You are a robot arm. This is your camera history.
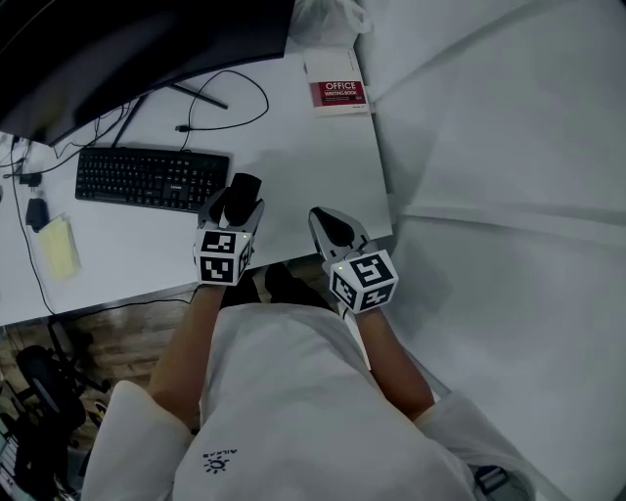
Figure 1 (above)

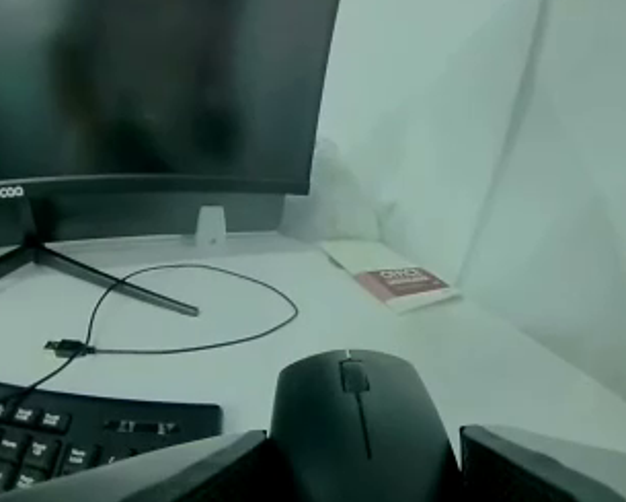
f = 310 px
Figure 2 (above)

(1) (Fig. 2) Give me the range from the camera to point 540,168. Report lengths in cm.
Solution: 33.8 cm.
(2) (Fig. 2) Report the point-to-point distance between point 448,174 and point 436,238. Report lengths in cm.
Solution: 10.7 cm.
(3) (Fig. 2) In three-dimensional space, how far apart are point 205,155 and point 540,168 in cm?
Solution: 39.9 cm.
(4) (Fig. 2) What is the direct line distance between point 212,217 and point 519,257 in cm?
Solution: 42.5 cm.
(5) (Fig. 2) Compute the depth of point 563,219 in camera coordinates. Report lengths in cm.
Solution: 31.3 cm.
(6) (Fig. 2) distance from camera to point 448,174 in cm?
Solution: 46.7 cm.
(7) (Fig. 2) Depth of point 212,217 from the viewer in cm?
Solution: 42.4 cm.
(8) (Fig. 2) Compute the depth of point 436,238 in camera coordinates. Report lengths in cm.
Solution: 48.8 cm.
